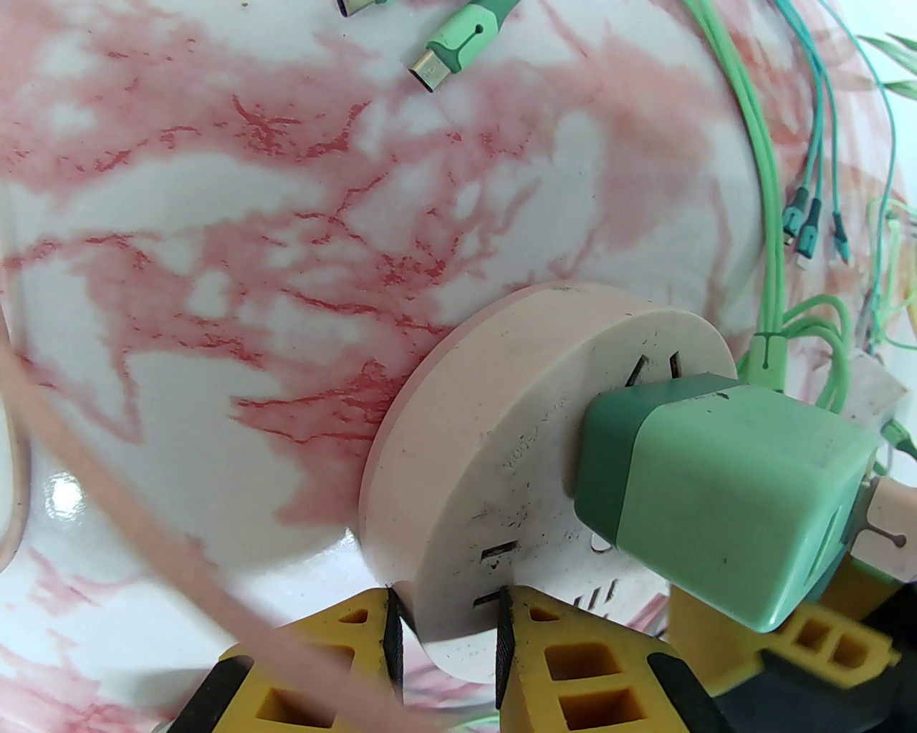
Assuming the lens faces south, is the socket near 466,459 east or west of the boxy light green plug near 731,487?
east
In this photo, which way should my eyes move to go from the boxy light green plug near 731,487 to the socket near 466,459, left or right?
left
